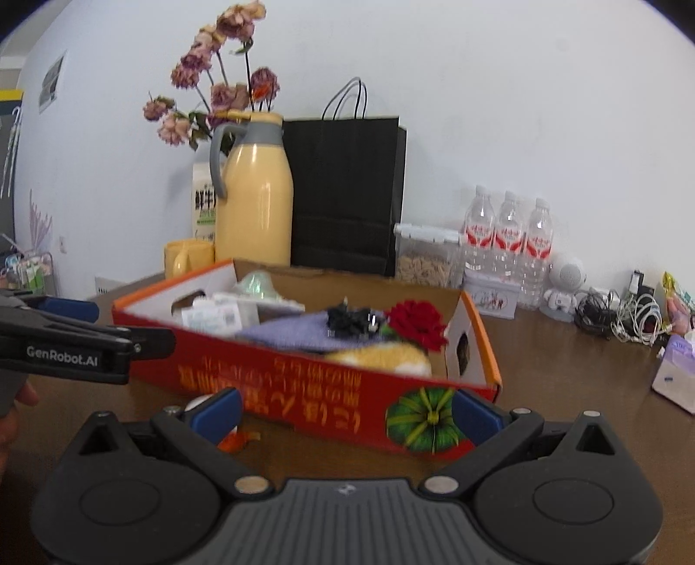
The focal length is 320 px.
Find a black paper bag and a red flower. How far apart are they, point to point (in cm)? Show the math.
Black paper bag: pixel (348, 165), depth ≈ 55.9 cm
Red flower: pixel (413, 320), depth ≈ 25.7 cm
Offset across the image ≈ 28.6 cm
Depth offset = 55.9 − 25.7 = 30.2 cm
Distance = √(offset across the image² + depth offset²) = √(28.6² + 30.2²) = 41.6 cm
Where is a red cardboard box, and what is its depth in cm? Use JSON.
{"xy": [324, 399], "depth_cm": 21.2}
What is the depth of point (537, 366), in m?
0.365
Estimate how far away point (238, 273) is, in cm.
45.2
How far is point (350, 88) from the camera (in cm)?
59.2
